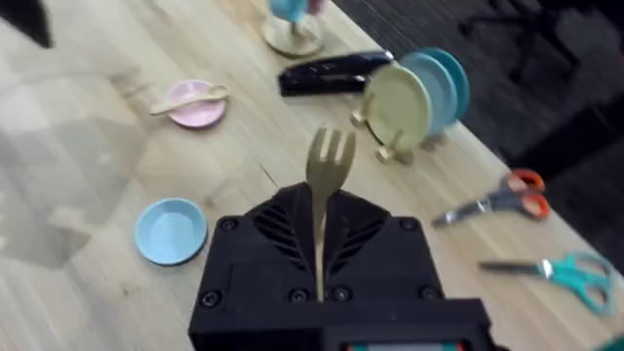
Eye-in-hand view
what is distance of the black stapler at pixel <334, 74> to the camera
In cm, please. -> approx. 53.4 centimetres
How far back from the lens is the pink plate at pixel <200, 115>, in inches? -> approx. 19.5 inches
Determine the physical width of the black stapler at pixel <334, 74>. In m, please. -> approx. 0.058 metres
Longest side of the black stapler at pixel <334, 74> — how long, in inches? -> approx. 5.7 inches
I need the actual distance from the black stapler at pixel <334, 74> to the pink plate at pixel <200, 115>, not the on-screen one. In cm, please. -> approx. 20.4 centimetres
